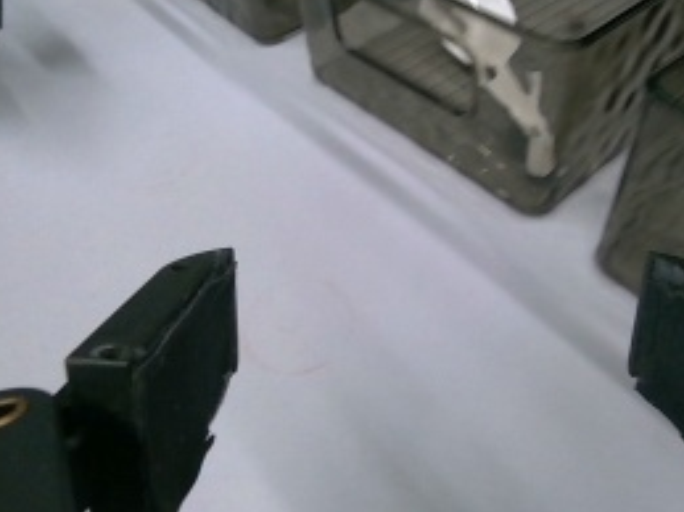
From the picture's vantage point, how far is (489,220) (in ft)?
0.735

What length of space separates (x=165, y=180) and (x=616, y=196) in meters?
0.188

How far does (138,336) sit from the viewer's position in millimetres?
70

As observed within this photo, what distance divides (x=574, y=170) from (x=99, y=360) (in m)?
0.197

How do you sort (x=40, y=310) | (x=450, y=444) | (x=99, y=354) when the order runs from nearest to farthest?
(x=99, y=354) → (x=450, y=444) → (x=40, y=310)

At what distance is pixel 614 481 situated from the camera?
0.522ft

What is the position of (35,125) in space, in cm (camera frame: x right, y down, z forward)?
(-15.8, -6.8, 30.3)

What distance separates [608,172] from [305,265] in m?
0.131

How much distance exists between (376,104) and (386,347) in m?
0.123

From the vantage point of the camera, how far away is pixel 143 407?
0.067 meters

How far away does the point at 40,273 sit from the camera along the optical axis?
0.238 m

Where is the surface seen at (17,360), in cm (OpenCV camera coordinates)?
(-11.5, 3.7, 21.2)

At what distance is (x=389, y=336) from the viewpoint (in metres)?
0.198

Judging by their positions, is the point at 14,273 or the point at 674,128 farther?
the point at 14,273

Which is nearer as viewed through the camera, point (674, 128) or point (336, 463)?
point (674, 128)

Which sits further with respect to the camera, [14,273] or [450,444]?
[14,273]

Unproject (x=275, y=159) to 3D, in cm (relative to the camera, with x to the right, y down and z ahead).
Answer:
(-3.0, -4.4, 26.2)

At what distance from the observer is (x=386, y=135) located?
0.862 feet

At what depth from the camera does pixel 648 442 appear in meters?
0.164

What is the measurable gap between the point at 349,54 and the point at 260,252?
103mm

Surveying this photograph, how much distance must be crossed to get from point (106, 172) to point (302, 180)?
0.094m

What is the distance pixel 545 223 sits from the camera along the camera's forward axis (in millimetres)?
220

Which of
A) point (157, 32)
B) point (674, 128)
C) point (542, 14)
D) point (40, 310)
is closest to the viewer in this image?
point (674, 128)
